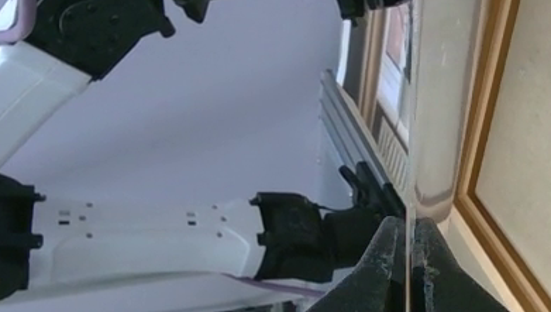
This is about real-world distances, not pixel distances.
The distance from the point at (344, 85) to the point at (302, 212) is 21.5 cm.
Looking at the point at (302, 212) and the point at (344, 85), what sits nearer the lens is the point at (302, 212).
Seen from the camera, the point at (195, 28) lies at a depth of 82.2 cm.
